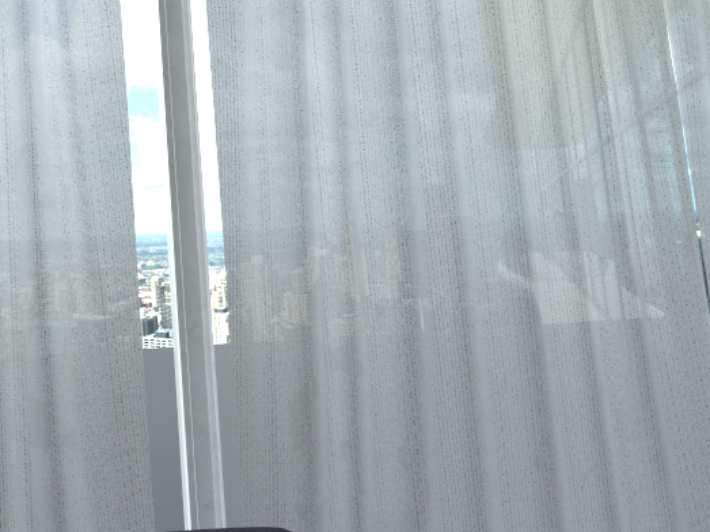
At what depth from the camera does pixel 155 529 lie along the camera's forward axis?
101 inches

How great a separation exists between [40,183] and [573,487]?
133 cm

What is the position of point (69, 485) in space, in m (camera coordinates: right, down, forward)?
(-0.58, 0.44, 2.42)

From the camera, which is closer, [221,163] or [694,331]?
[221,163]

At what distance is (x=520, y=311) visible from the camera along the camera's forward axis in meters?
2.67

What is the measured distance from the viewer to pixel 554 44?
9.31 feet

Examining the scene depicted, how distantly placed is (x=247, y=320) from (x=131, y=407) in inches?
12.0

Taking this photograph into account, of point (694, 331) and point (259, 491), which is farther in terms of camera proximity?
point (694, 331)

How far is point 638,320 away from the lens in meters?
2.72

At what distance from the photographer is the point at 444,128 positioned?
271cm

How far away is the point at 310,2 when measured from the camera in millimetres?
2737

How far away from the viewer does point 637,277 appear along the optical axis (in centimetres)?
281

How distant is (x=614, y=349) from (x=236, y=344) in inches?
34.0

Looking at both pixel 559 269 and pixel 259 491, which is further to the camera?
pixel 559 269

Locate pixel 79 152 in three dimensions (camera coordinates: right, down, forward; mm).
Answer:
(-592, -244, 2542)

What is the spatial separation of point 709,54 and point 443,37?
70 cm

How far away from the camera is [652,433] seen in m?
2.69

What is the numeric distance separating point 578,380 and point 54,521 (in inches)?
46.1

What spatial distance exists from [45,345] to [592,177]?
4.23ft

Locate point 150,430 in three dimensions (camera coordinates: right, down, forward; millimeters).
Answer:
(-447, 359, 2604)

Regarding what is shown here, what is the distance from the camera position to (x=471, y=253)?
8.91 ft
